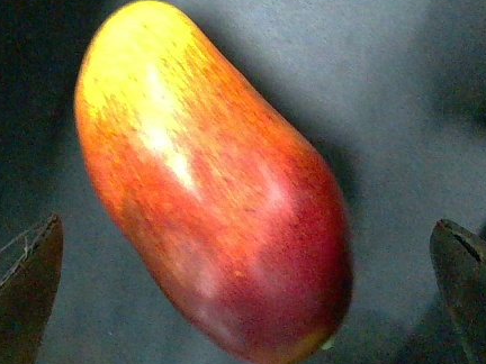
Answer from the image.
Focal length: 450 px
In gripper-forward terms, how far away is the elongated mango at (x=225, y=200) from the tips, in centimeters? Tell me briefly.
The approach-axis offset between the TCP and the elongated mango at (x=225, y=200) is 1.4 cm.
